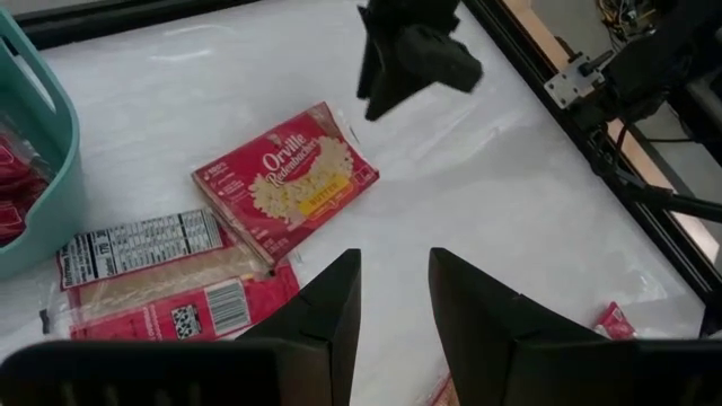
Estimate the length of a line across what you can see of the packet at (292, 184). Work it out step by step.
Physical size ≈ 10.1 cm
Edge pixels: (257, 137), (322, 224)
Size in the image = √((322 - 257)² + (224 - 137)²) = 109 px
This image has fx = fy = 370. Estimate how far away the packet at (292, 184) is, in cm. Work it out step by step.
Depth = focal length × physical size / size in the image = 370 × 10.1 / 109 = 34.3 cm
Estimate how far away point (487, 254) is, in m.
0.425
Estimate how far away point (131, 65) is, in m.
0.329
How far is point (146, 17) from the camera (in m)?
0.345
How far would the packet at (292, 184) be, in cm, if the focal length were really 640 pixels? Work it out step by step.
Depth = focal length × physical size / size in the image = 640 × 10.1 / 109 = 59.3 cm
